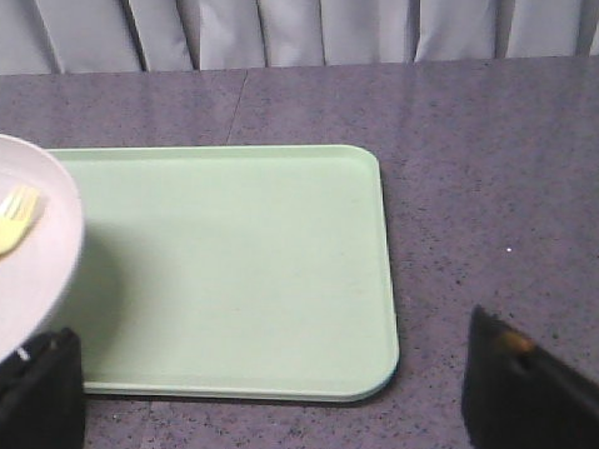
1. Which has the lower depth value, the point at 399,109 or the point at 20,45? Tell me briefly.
The point at 399,109, it seems.
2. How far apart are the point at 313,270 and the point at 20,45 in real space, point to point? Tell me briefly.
About 528mm apart.
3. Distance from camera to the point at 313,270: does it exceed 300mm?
Yes
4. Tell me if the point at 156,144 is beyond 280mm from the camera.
Yes
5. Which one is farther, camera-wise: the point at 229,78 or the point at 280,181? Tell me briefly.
The point at 229,78 is more distant.
